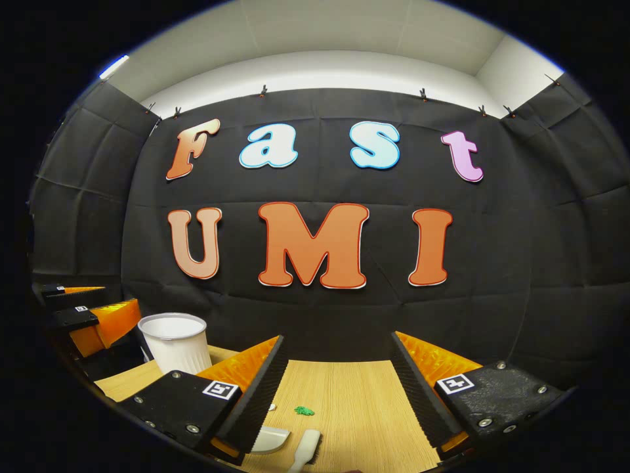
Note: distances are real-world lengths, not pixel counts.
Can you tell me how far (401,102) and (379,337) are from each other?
37.55 inches

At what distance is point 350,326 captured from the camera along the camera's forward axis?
1.880ft

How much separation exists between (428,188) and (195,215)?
2.508ft

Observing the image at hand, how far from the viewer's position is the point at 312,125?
1.993 ft

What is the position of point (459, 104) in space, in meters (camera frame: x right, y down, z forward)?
(0.633, -0.690, 0.592)

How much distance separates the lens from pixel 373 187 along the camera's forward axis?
0.572 metres

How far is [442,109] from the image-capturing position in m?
0.581

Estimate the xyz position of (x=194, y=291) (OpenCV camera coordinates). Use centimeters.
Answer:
(-43.3, 21.6, 63.6)

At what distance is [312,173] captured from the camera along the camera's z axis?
594 millimetres

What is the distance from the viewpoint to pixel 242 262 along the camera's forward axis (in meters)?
0.608

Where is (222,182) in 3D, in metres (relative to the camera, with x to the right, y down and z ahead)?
(-0.307, -0.203, 0.628)

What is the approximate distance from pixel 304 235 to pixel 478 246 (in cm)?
56.4

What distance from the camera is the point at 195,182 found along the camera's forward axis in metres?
0.640

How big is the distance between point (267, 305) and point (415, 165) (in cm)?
67.3

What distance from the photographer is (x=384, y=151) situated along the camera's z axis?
579 millimetres

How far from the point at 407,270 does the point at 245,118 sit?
0.822 m

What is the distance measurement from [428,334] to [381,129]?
781 mm

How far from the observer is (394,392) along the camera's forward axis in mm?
397
